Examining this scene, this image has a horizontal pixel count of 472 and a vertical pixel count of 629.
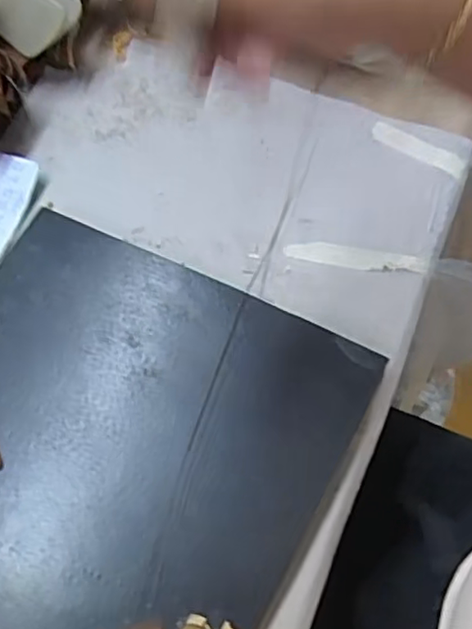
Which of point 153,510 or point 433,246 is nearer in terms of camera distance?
point 153,510

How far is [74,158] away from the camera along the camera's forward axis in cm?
57.4

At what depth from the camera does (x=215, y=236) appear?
537 mm

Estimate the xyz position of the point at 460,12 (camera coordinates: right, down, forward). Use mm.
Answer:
(101, -132, 324)

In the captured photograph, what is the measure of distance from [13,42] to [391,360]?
1.393 ft

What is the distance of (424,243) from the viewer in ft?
1.735

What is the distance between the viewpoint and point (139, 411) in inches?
17.05

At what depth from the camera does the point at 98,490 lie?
403 millimetres

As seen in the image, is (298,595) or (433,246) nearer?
(298,595)

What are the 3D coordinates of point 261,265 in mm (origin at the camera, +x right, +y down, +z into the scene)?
(20, -33, 518)

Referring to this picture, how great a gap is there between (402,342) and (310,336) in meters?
0.071

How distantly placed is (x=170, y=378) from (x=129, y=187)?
0.638 ft

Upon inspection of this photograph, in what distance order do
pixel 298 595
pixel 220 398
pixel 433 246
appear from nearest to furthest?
pixel 298 595 → pixel 220 398 → pixel 433 246

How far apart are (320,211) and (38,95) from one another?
0.933 feet

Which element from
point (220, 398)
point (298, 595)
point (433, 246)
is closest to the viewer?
point (298, 595)

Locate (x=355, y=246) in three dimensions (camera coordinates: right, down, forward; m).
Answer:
(0.096, -0.048, 0.529)

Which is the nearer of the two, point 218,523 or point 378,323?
point 218,523

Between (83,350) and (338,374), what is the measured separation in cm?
19.0

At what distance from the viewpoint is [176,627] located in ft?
1.178

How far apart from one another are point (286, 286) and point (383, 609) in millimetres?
264

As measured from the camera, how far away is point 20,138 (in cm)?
59.6

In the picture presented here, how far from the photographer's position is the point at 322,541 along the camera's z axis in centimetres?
41.0

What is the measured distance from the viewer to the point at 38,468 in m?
0.411
